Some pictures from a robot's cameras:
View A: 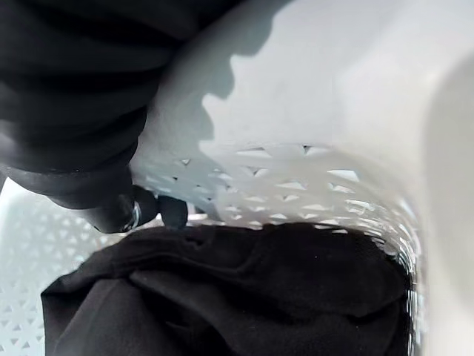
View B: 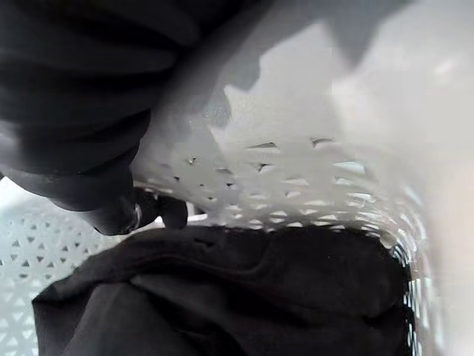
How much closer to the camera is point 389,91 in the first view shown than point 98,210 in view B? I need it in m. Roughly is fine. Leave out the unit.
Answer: 0.03
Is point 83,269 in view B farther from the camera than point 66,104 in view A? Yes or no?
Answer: yes
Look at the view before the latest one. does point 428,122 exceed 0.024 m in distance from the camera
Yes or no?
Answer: yes
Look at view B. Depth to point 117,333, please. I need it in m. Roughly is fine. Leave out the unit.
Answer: 0.10
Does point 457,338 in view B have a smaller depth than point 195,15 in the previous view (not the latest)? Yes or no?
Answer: no
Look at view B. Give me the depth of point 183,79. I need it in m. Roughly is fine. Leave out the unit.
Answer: 0.06
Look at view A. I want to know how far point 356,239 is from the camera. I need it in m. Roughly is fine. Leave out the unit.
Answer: 0.11
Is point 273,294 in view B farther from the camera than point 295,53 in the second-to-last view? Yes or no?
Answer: yes
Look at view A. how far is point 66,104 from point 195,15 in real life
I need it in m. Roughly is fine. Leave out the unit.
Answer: 0.03
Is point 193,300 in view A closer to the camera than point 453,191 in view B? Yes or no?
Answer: no
